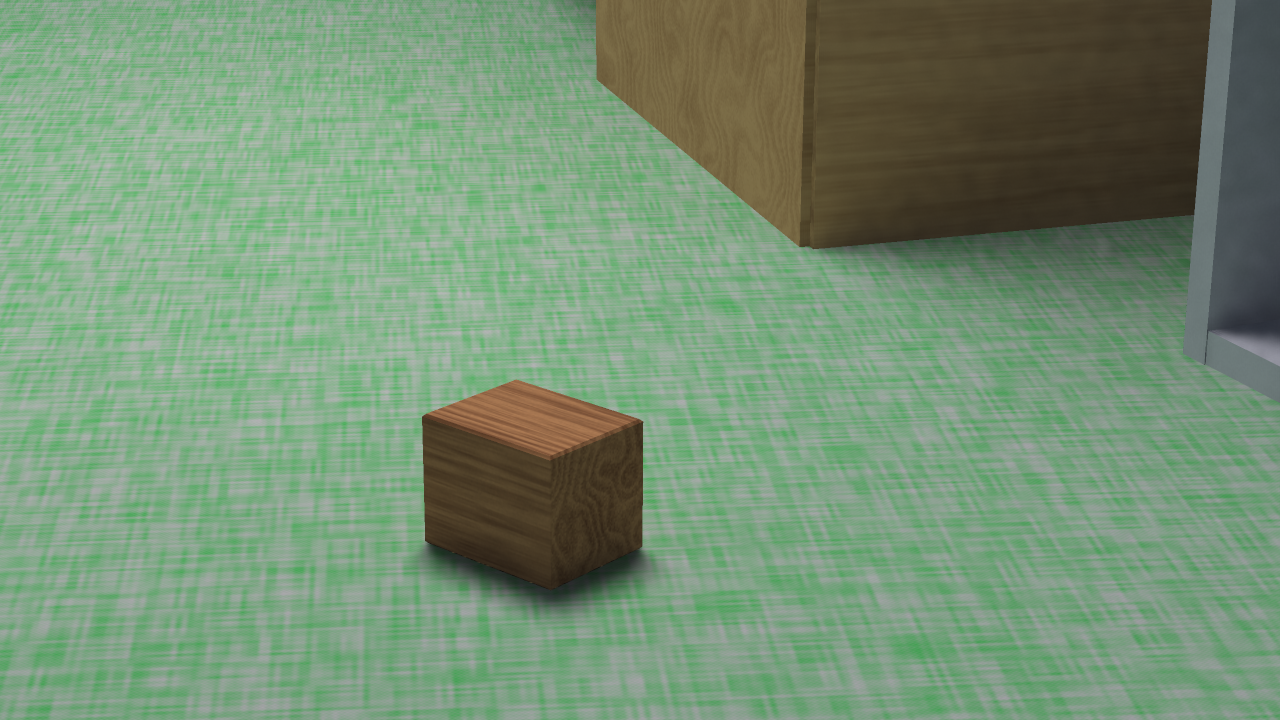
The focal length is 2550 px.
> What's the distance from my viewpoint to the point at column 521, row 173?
About 95.9 centimetres.
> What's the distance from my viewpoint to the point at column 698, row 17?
About 95.5 centimetres.
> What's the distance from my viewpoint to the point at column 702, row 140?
About 96.5 centimetres.
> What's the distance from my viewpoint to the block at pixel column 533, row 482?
About 60.8 centimetres.
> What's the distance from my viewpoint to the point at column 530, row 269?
About 85.0 centimetres.
